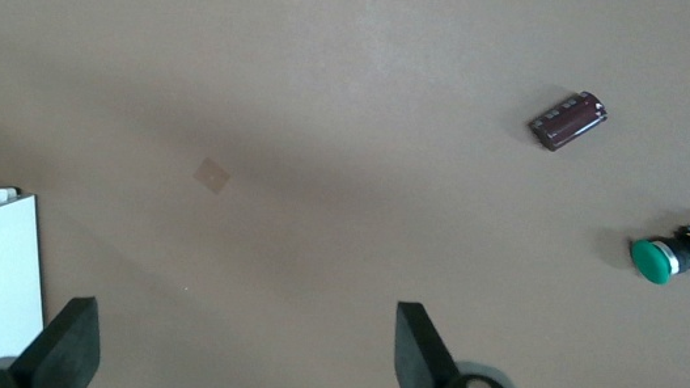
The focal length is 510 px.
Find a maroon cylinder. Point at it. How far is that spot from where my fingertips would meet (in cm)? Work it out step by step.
Where the fingertips would meet: pixel (251, 312), depth ≈ 16.4 cm
Maroon cylinder: pixel (567, 119), depth ≈ 42.3 cm
Forward = object depth − fingertip depth = 42.3 − 16.4 = 25.9 cm
Right of the fingertips ≈ 24.9 cm
Down from the fingertips ≈ -6.6 cm
Distance = √(forward² + right² + down²) = √(25.9² + 24.9² + (-6.6)²) = 36.5 cm
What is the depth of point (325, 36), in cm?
46.0
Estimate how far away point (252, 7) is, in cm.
46.5
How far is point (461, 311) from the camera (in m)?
0.47
